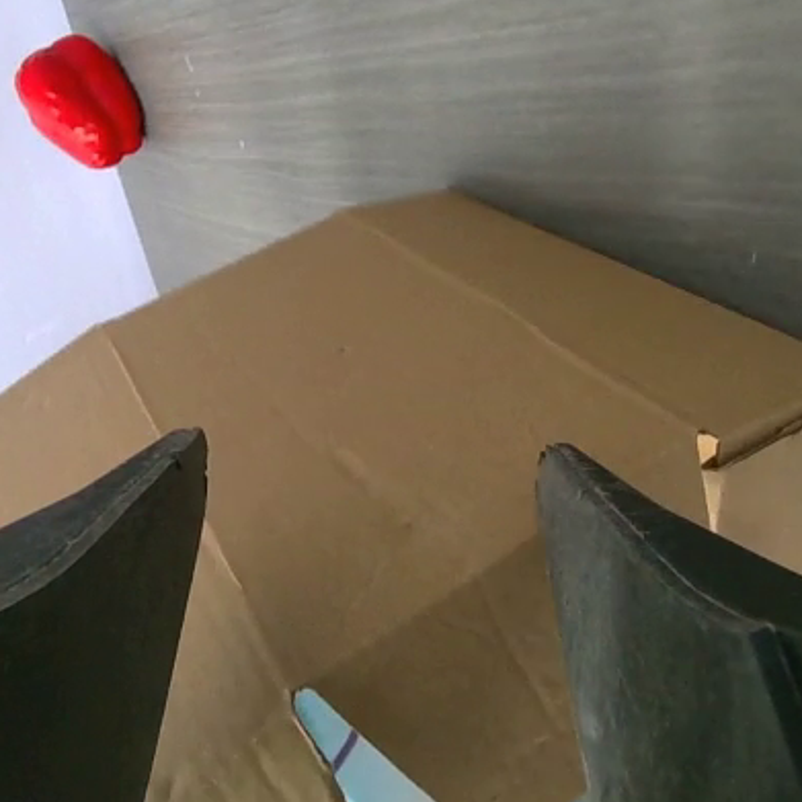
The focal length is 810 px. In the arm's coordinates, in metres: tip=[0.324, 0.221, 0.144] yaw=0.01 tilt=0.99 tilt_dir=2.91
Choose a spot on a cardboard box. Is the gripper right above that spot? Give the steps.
Cardboard box: at (378, 372)
Spot straight below the gripper: (786, 252)
Error right in the image: about -0.047 m
Error up in the image: about -0.030 m
Image right, in the arm's axes = (cos(yaw), sin(yaw)) = (cos(0.01), sin(0.01)) = (1.000, 0.010)
Image up, in the arm's axes = (-sin(yaw), cos(yaw)) = (-0.010, 1.000)
Move = error right * image right + error up * image up = -0.047 * (1.000, 0.010) + (-0.030) * (-0.010, 1.000) = (-0.047, -0.030) m
Goal = tip + move = (0.324, 0.221) + (-0.047, -0.030) = (0.277, 0.191) m
Length of the move = sqrt((-0.047)^2 + (-0.030)^2) = 0.056 m
Lined up (within 0.02 m)? 0.056 >= 0.02, so no
